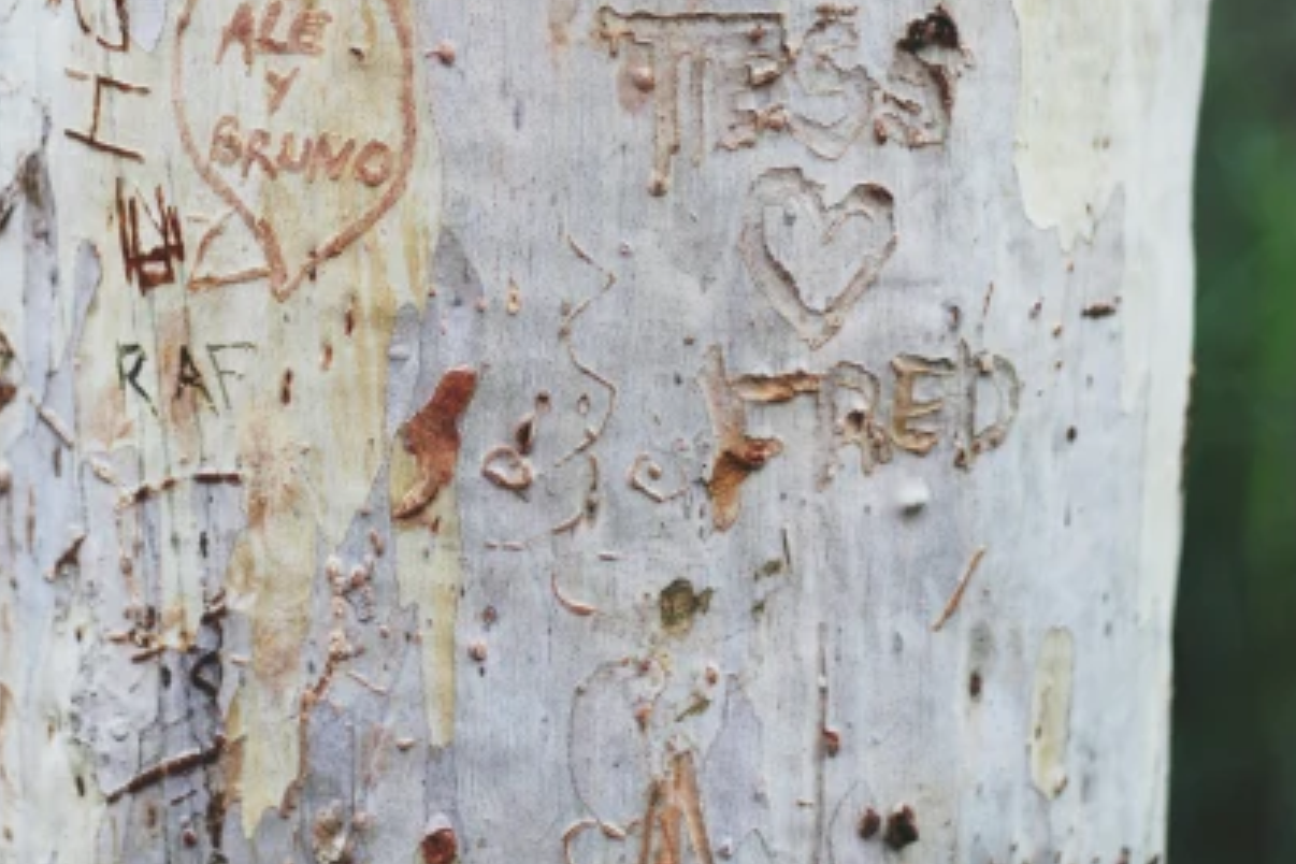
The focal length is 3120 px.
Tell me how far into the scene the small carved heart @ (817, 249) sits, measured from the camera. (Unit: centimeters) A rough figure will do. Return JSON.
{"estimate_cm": 94}
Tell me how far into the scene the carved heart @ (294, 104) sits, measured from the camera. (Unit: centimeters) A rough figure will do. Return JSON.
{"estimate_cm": 95}
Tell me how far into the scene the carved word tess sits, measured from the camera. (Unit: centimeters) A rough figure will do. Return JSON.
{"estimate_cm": 93}
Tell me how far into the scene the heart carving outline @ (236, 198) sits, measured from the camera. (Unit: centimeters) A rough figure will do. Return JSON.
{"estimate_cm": 96}
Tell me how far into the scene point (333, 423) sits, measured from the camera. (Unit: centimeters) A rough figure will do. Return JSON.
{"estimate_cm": 95}
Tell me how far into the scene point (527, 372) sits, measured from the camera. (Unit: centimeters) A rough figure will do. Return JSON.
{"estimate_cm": 94}
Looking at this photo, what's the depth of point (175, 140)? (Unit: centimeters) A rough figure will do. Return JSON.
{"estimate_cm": 97}
